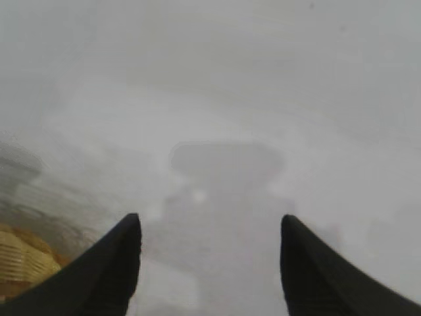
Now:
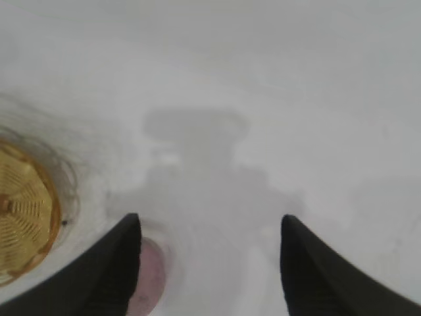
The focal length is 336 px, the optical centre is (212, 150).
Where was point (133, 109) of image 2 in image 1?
[158, 182]
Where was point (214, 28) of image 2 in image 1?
[241, 92]
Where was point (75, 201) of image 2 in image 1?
hidden
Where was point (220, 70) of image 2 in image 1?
[249, 136]
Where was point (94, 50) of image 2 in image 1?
[118, 122]
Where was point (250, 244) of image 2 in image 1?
out of view
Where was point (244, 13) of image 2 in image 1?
[271, 75]
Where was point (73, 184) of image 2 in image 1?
hidden
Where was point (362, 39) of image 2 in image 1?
[405, 93]
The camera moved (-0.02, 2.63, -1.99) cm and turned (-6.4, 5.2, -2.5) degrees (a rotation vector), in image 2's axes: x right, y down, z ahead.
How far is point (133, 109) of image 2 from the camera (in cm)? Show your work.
In image 1: (158, 182)
Lens distortion: small
Without the rotation = (158, 182) rotated by (6.4, -5.2, 2.5) degrees = (126, 142)
Disparity in y = 142 - 109 = 33 px
Pixels from centre = 142 - 150 = -8 px
Depth = (focal length * move down - pixels from centre * move ahead) / disparity = (336 * 2.63 - (-8) * (-1.99)) / 33 = (883.68 - 15.92) / 33 = 867.76 / 33 = 26.3 cm
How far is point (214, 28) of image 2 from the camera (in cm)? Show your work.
In image 1: (241, 92)
Lens distortion: small
Without the rotation = (241, 92) rotated by (6.4, -5.2, 2.5) degrees = (214, 53)
Disparity in y = 53 - 28 = 25 px
Pixels from centre = 53 - 150 = -97 px
Depth = (focal length * move down - pixels from centre * move ahead) / disparity = (336 * 2.63 - (-97) * (-1.99)) / 25 = (883.68 - 193.03) / 25 = 690.65 / 25 = 27.6 cm
